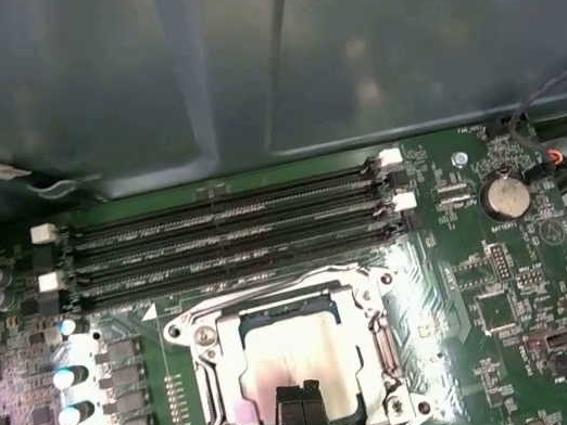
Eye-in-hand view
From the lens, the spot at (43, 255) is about 0.17 m away.
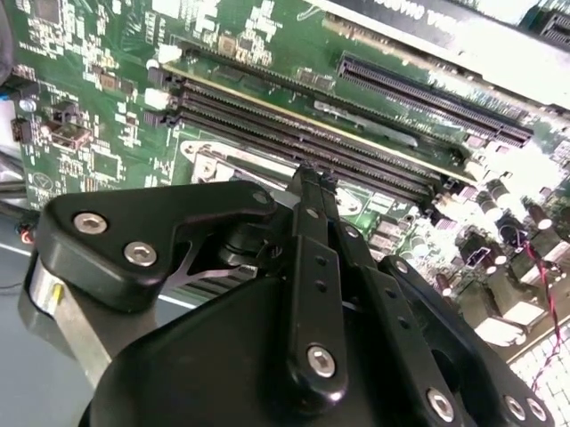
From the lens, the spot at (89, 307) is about 0.07 m away.
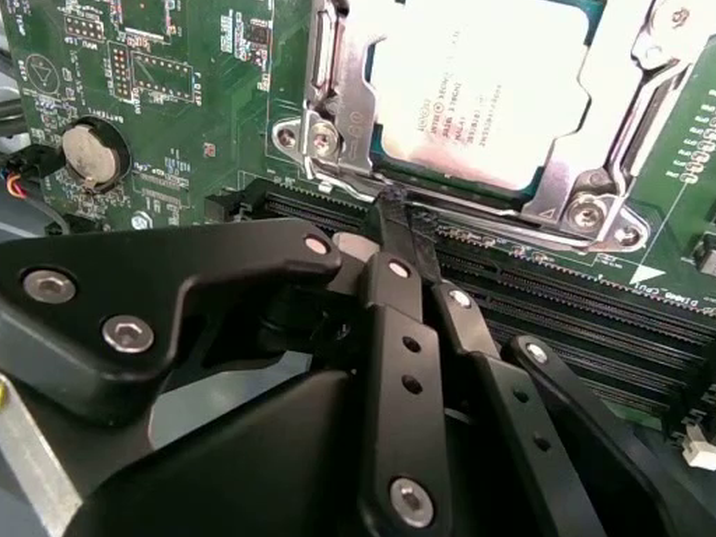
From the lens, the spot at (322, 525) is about 0.06 m away.
